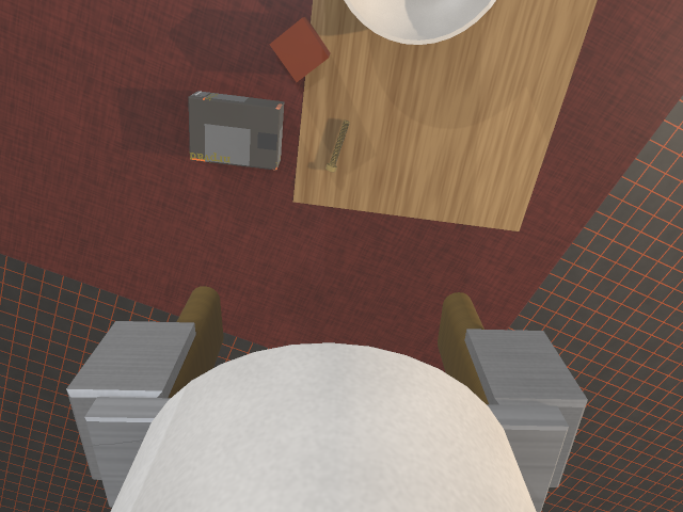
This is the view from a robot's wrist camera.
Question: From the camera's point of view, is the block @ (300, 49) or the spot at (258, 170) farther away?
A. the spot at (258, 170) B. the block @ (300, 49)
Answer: A.

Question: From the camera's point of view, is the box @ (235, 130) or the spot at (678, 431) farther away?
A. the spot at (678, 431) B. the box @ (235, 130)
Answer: A.

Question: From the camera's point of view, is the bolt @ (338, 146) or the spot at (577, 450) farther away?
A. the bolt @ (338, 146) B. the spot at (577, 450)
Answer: B.

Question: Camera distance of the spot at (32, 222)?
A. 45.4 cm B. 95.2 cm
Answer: A.

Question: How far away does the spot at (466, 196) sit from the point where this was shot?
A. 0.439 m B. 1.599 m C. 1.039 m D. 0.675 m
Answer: A.

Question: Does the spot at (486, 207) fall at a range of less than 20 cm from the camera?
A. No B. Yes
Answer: A.

